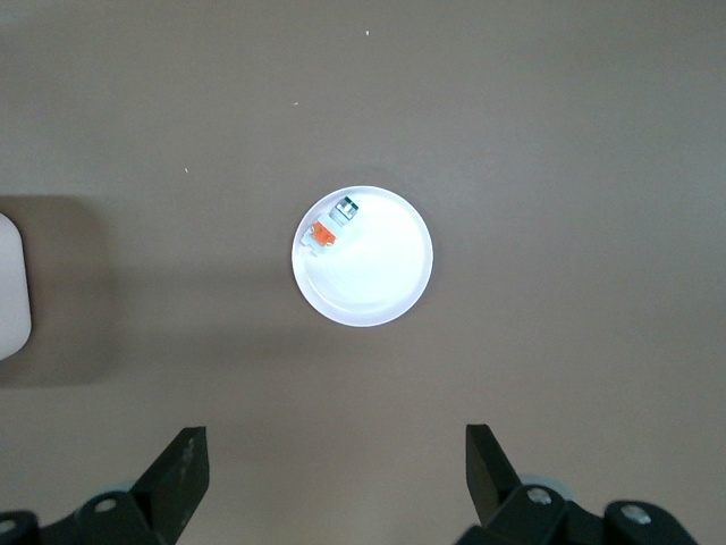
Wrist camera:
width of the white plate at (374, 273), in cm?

I'd say 18.4 centimetres.

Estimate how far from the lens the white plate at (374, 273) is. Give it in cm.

The camera is 59.5 centimetres from the white plate at (374, 273).

